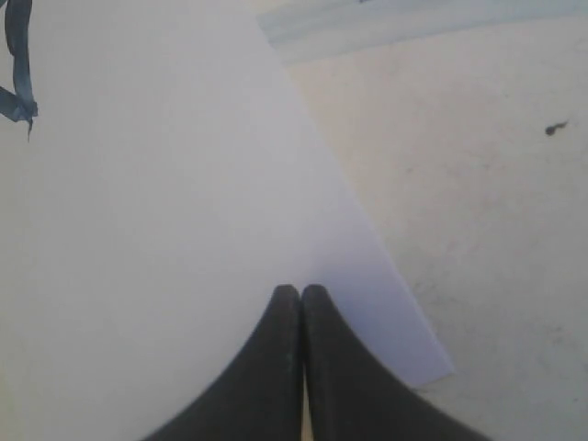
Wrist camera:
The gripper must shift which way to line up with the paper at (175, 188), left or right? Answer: Looks like left.
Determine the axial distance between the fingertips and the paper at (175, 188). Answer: 0.044 metres or so.
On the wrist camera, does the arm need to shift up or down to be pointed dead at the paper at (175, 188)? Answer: Up, in the camera frame.
